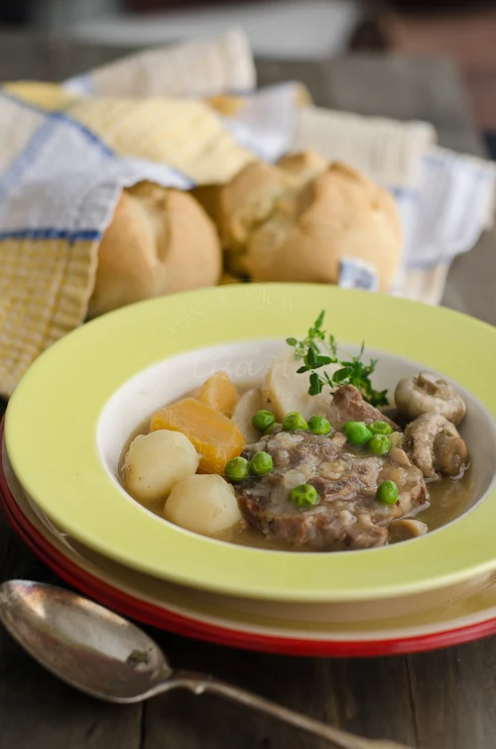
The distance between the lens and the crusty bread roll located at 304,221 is 80.2 cm.
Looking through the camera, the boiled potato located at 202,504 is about 58.4 cm away.
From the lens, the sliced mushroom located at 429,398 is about 65.1 cm away.
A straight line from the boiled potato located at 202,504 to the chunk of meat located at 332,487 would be 5.7 cm long.
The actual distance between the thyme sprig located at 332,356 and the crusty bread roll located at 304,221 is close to 13.7 cm.
